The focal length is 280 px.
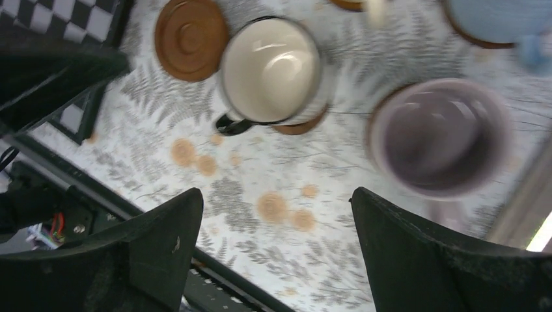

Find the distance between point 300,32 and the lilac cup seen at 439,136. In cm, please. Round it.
Approx. 17cm
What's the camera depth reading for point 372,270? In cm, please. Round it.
Approx. 12cm
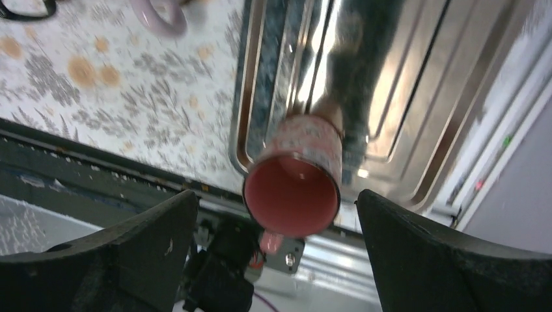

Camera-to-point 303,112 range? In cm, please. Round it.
Approx. 33cm
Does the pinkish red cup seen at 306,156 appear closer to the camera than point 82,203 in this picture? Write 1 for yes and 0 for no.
1
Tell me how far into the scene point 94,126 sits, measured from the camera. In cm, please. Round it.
Approx. 40cm
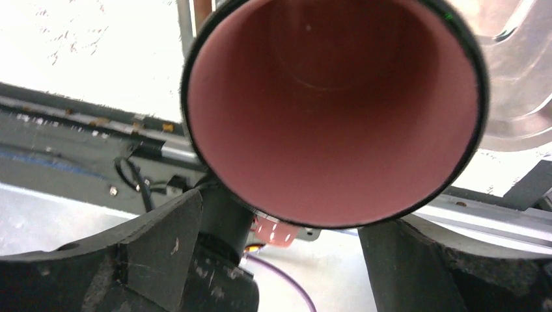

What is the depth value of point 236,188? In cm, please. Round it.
Approx. 10cm
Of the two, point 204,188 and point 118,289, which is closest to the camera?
Point 118,289
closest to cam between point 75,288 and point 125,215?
Point 75,288
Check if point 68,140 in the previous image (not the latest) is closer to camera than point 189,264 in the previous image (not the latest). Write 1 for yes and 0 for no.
0
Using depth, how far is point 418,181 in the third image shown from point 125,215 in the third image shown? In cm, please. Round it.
Approx. 35cm
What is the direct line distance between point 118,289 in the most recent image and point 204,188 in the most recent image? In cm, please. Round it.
Approx. 19cm
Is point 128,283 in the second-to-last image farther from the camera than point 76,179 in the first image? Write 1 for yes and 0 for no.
0
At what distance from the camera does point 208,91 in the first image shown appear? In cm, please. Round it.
Approx. 37cm
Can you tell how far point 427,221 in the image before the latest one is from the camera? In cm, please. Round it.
Approx. 10cm
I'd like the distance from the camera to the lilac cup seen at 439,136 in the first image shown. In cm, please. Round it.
Approx. 28cm
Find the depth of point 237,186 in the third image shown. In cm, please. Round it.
Approx. 10cm
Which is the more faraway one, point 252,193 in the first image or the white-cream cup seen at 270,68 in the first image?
Point 252,193 in the first image
